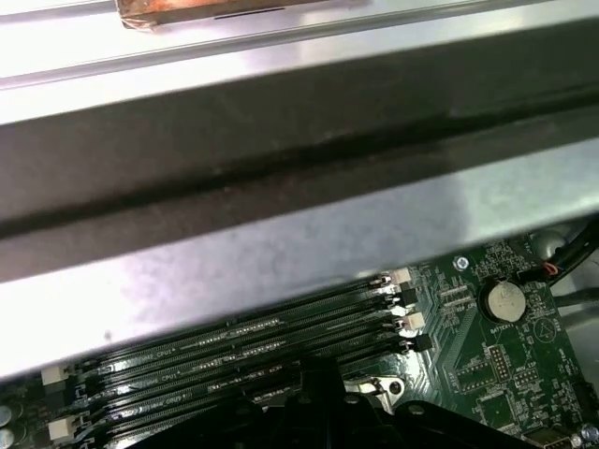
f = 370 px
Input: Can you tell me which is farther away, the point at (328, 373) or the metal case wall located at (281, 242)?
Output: The point at (328, 373).
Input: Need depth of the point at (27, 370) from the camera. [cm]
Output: Roughly 2.6 cm.
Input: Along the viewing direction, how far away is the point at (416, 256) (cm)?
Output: Roughly 3.1 cm.
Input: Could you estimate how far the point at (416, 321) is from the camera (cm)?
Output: Roughly 16.2 cm.
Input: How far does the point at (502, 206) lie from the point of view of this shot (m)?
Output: Roughly 0.032 m.
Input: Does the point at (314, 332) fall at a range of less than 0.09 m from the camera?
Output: No.
